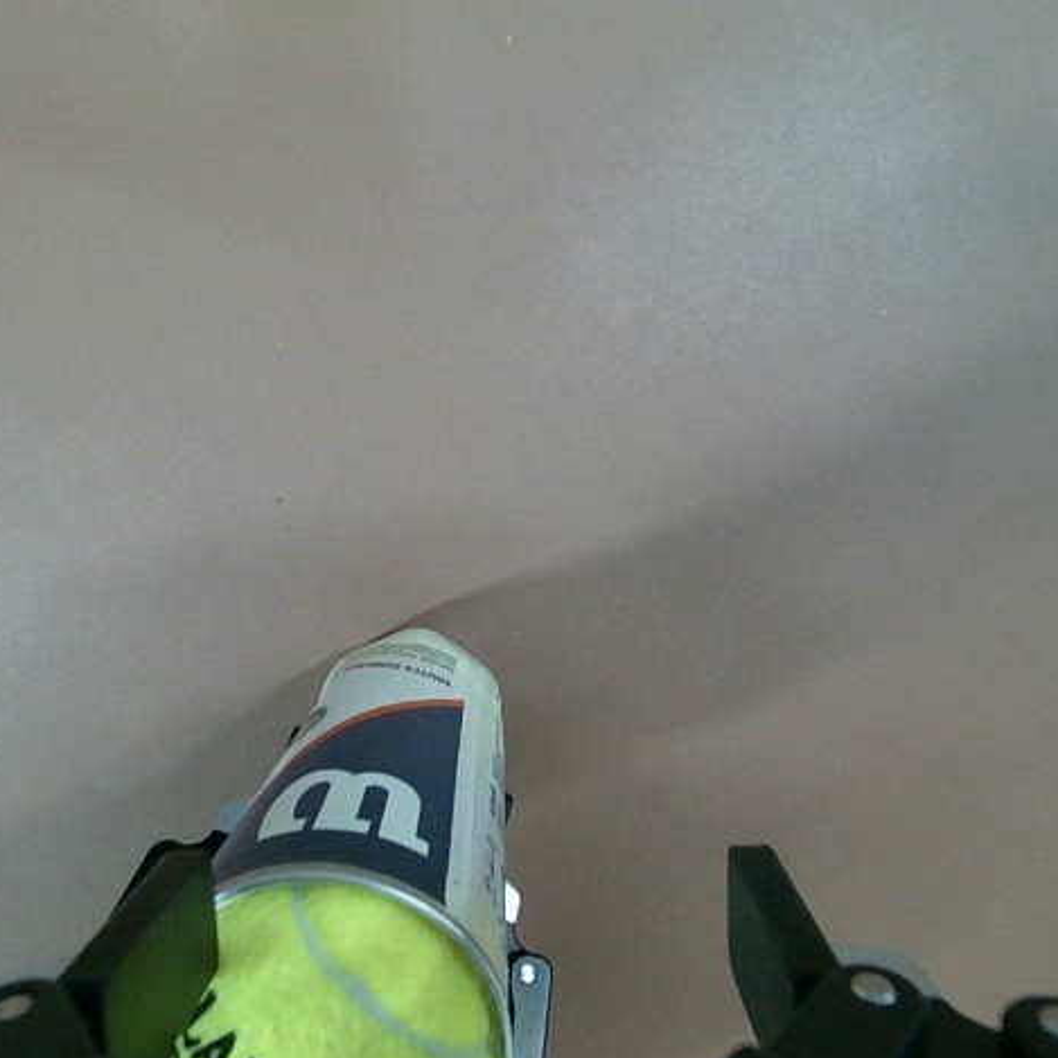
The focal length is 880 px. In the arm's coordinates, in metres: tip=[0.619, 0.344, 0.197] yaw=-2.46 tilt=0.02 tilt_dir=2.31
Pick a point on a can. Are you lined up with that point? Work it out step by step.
Can: pixel (382, 799)
Where the gripper would land: (499, 626)
Gap right in the picture: about -0.022 m
Gap up in the picture: about 0.002 m
Picture right, in the arm's axes = (cos(yaw), sin(yaw)) = (cos(-2.46), sin(-2.46)) = (-0.777, -0.630)
Picture up, in the arm's axes = (-sin(yaw), cos(yaw)) = (0.630, -0.777)
Move = gap right * picture right + gap up * picture up = -0.022 * (-0.777, -0.630) + 0.002 * (0.630, -0.777) = (0.018, 0.012) m
Target = tip + move = (0.619, 0.344) + (0.018, 0.012) = (0.637, 0.356) m
Length of the move = sqrt(0.018^2 + 0.012^2) = 0.022 m
Lined up (within 0.02 m)? 0.022 >= 0.02, so no
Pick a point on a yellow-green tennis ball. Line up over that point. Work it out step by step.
Yellow-green tennis ball: pixel (337, 982)
Where the gripper would land: (499, 626)
Gap right in the picture: about -0.022 m
Gap up in the picture: about -0.011 m
Picture right, in the arm's axes = (cos(yaw), sin(yaw)) = (cos(-2.46), sin(-2.46)) = (-0.777, -0.630)
Picture up, in the arm's axes = (-sin(yaw), cos(yaw)) = (0.630, -0.777)
Move = gap right * picture right + gap up * picture up = -0.022 * (-0.777, -0.630) + (-0.011) * (0.630, -0.777) = (0.010, 0.022) m
Target = tip + move = (0.619, 0.344) + (0.010, 0.022) = (0.629, 0.366) m
Length of the move = sqrt(0.010^2 + 0.022^2) = 0.024 m
Lined up before moving (within 0.02 m)? 0.024 >= 0.02, so no
